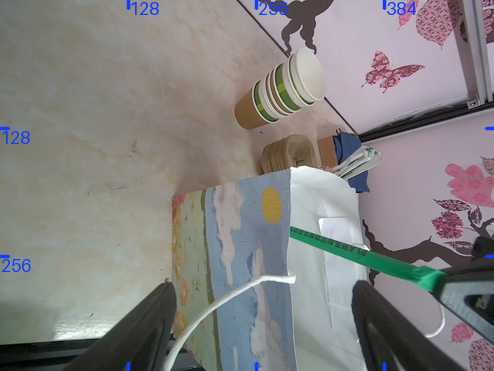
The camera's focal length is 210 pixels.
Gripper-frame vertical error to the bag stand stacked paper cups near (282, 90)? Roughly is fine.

Up 0.05 meters.

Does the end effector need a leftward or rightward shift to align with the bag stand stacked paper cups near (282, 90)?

Right.

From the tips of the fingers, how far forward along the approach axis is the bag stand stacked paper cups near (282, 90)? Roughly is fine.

0.33 meters.

